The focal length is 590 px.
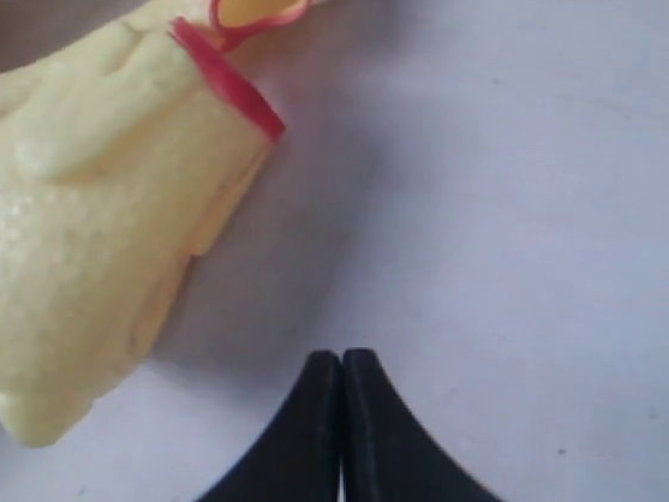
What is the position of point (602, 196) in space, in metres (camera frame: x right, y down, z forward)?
(0.090, -0.018, 0.199)

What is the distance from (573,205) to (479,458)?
9.1cm

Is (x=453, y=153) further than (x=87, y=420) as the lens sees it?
No

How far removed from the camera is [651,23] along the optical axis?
0.199 m

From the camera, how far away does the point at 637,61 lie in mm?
199

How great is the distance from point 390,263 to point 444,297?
0.023 metres

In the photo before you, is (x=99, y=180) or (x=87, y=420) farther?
(x=87, y=420)

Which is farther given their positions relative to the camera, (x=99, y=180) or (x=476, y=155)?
(x=476, y=155)

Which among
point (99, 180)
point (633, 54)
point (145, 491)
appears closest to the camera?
point (99, 180)

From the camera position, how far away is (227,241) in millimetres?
230

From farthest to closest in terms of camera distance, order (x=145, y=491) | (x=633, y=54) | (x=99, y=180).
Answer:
(x=145, y=491), (x=633, y=54), (x=99, y=180)

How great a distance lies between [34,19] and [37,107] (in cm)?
12.7

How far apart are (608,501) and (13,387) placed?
0.593 feet

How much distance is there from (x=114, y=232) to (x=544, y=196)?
5.47 inches

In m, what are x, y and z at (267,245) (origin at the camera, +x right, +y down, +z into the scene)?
(-0.026, -0.002, 0.226)

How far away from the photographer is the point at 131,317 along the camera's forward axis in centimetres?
17.0

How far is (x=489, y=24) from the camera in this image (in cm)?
21.2

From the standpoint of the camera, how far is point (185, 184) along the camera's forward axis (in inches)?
6.59

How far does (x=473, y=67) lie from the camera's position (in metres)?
0.212

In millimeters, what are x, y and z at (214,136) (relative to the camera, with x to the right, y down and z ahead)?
(-34, -33, 169)

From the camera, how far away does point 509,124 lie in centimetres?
20.8

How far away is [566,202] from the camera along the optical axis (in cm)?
20.1

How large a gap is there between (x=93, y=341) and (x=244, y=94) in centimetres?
8.1
